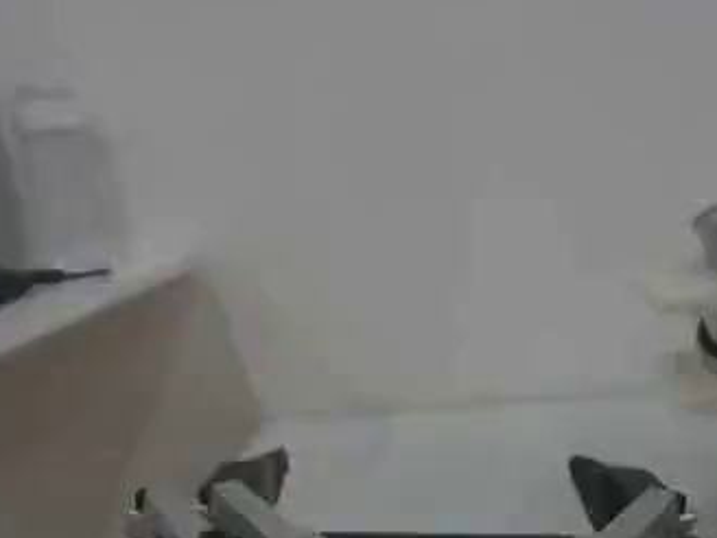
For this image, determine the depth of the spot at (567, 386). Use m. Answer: roughly 0.776 m
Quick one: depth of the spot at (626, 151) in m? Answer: roughly 0.724 m
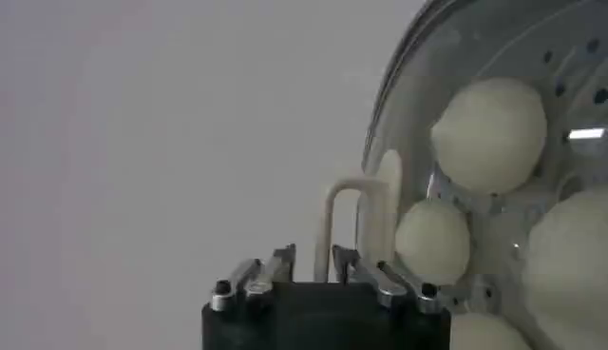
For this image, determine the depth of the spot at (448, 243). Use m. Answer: roughly 0.246 m
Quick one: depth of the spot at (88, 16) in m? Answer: roughly 0.460 m
